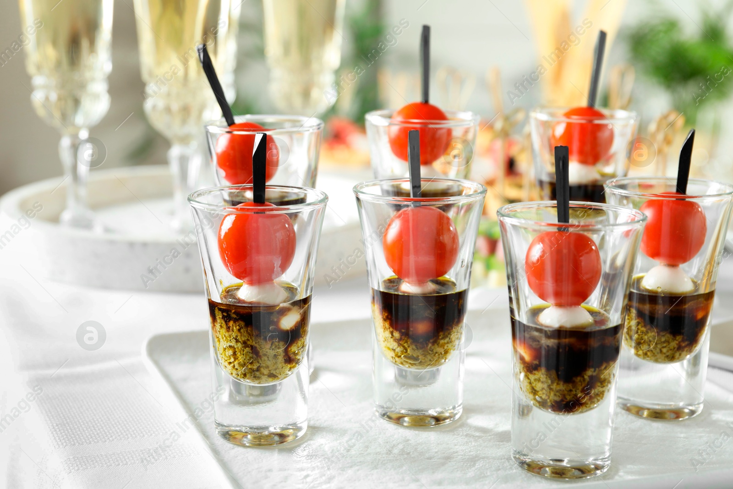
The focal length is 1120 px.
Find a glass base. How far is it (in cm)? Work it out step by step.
Pixel: (561, 466)
Opposite edges: (515, 460), (608, 469)
Span in the image = √((608 − 515)² + (469 − 460)²) = 93 px
Real span ≈ 3.3 cm
Distance from the camera = focal length × real span ÷ span in the image = 1120 × 3.3 ÷ 93 = 39.7 cm
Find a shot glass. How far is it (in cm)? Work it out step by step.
Pixel: (565, 331)
Opposite edges: (559, 476), (571, 201)
Span in the image = √((571 − 559)² + (476 − 201)²) = 275 px
Real span ≈ 9.6 cm
Distance from the camera = focal length × real span ÷ span in the image = 1120 × 9.6 ÷ 275 = 39.1 cm
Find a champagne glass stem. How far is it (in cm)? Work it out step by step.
Pixel: (75, 182)
Opposite edges: (70, 133), (79, 227)
Span in the image = √((79 − 70)² + (227 − 133)²) = 94 px
Real span ≈ 5.7 cm
Distance from the camera = focal length × real span ÷ span in the image = 1120 × 5.7 ÷ 94 = 67.9 cm
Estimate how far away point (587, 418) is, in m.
0.393
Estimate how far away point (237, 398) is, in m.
0.417
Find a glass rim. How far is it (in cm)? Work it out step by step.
Pixel: (571, 225)
Opposite edges: (496, 213), (646, 217)
Span in the image = √((646 − 496)² + (217 − 213)²) = 150 px
Real span ≈ 5.2 cm
Distance from the camera = focal length × real span ÷ span in the image = 1120 × 5.2 ÷ 150 = 38.8 cm
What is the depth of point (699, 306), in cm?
43.6
